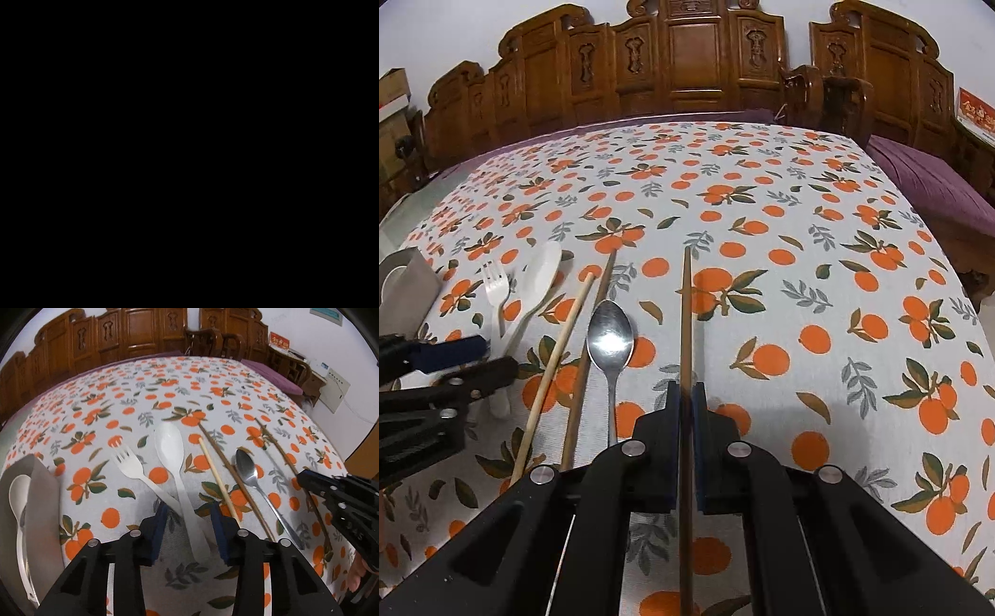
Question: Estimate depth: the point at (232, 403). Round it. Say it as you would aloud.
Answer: Twenty-five centimetres.

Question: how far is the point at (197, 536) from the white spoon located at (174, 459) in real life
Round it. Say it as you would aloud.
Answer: Nine centimetres.

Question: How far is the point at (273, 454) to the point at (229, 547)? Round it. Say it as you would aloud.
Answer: Sixteen centimetres.

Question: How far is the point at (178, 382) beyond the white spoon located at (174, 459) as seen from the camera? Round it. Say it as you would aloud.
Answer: Twelve centimetres.

